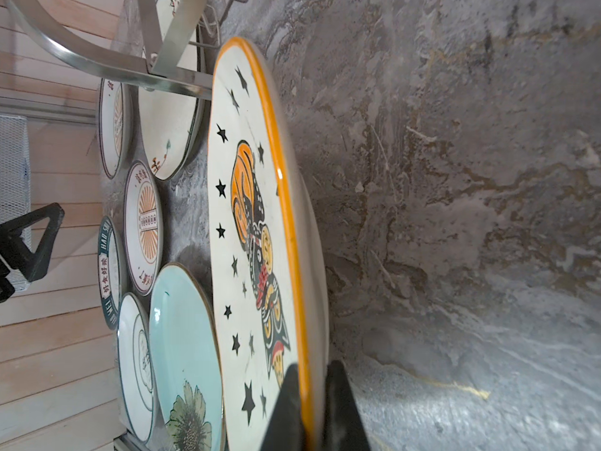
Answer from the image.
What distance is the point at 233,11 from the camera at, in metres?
0.276

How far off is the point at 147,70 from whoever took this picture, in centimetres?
19.2

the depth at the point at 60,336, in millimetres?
750

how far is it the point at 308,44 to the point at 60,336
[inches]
32.8

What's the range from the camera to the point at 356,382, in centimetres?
19.8

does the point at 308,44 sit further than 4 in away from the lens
Yes.

